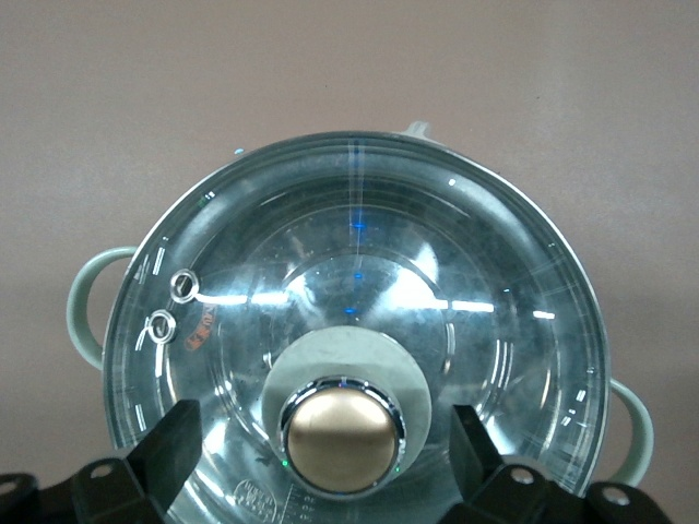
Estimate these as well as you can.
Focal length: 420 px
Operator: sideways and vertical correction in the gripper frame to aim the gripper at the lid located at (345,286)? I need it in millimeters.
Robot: Move the gripper 7 mm to the right and 48 mm up.
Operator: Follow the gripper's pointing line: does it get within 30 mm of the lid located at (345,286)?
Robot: no
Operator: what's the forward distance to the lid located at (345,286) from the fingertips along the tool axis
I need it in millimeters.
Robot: The lid located at (345,286): 54 mm.
